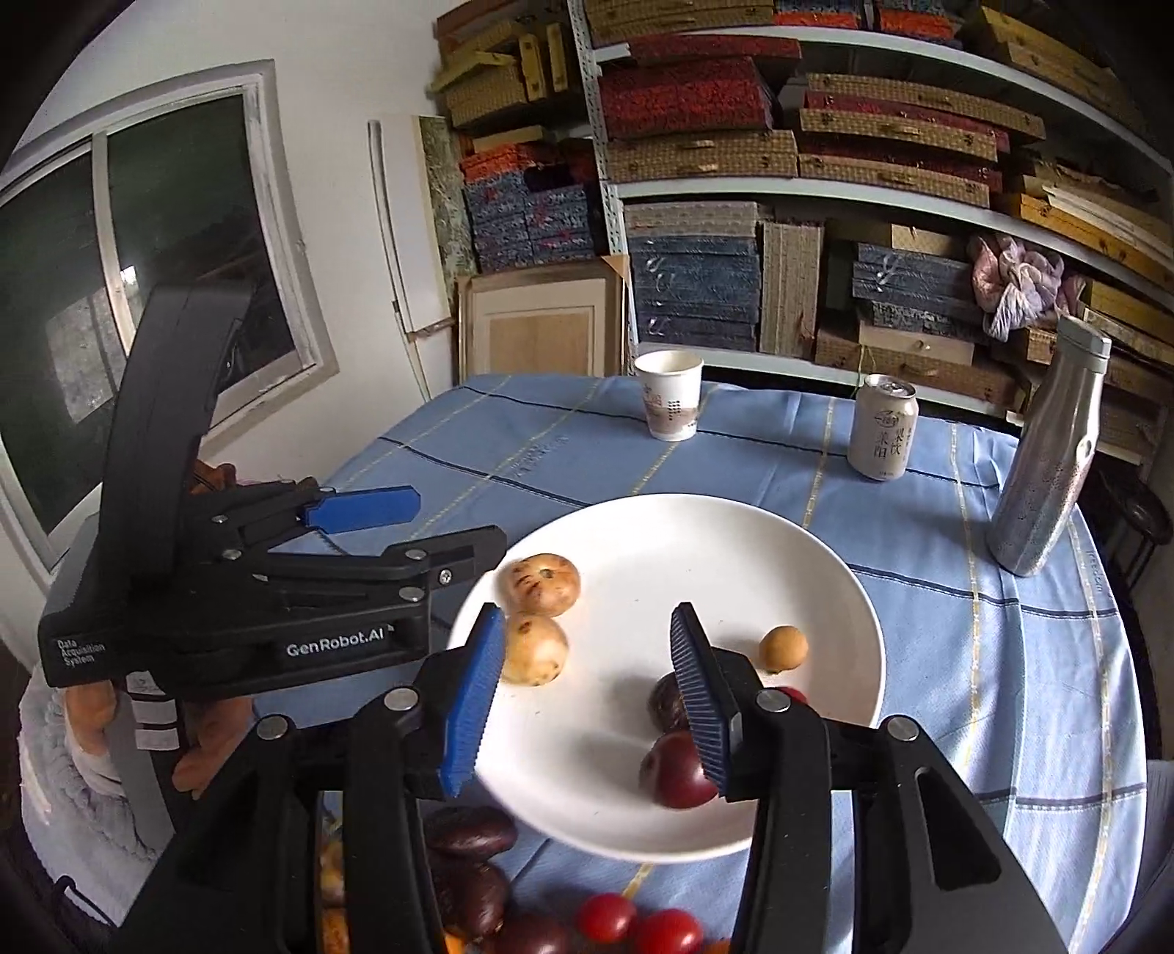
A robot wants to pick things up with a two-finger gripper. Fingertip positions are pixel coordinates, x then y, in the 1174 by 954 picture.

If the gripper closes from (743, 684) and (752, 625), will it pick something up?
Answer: No

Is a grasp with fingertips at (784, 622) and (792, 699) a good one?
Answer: Yes

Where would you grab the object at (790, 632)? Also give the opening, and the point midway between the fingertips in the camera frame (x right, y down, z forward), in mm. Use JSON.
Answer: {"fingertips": [[741, 644], [818, 672]], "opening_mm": 51, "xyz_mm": [113, 94, 240]}

